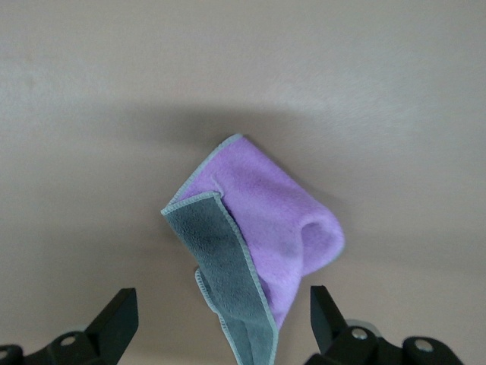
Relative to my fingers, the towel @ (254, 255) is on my right.
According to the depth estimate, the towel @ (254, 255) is 25.1 centimetres from the camera.
